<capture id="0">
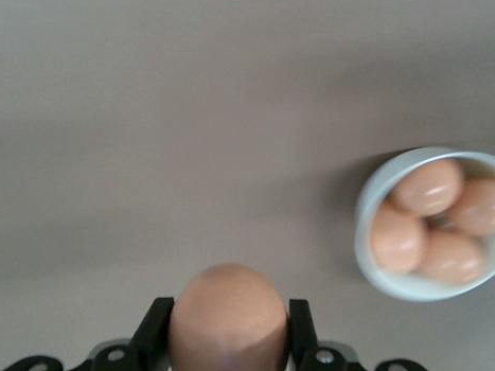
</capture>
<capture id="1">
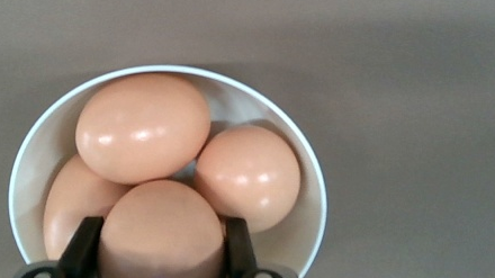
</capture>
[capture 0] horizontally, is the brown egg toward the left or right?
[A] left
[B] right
[B]

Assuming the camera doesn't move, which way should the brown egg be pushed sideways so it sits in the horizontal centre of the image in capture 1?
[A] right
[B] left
[A]

